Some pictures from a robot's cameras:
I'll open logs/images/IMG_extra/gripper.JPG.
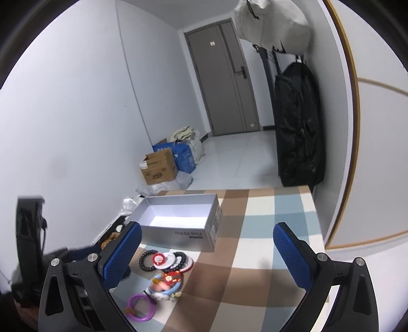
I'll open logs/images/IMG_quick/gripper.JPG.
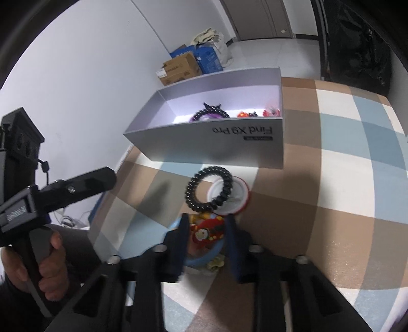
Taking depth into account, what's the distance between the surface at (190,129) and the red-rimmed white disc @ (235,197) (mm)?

72 millimetres

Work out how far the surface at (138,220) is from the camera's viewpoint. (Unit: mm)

176 millimetres

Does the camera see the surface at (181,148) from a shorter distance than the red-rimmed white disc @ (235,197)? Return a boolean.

false

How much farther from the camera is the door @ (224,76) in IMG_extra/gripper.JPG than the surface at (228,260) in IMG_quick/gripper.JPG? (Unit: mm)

1984 millimetres

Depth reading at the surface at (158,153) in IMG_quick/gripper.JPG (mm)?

192 millimetres

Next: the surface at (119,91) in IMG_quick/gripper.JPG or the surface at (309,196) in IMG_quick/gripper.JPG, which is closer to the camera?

the surface at (309,196) in IMG_quick/gripper.JPG

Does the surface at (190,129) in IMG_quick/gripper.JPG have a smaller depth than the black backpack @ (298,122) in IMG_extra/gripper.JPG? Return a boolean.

true

